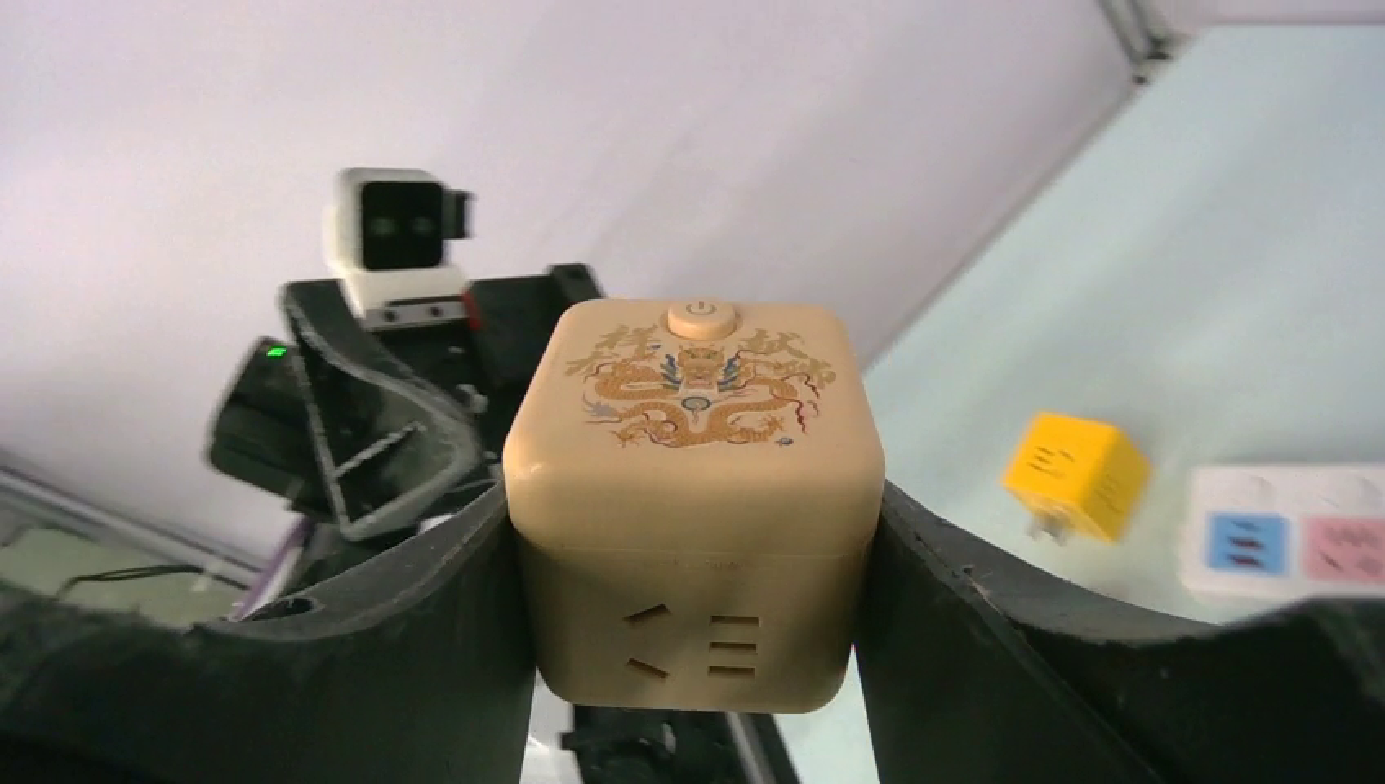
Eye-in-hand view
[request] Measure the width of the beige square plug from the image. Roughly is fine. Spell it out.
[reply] five centimetres
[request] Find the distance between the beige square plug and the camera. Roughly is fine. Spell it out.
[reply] ten centimetres
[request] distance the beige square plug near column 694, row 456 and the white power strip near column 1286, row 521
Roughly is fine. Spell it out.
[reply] forty-two centimetres
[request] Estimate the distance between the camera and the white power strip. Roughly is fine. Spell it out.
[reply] thirty-seven centimetres
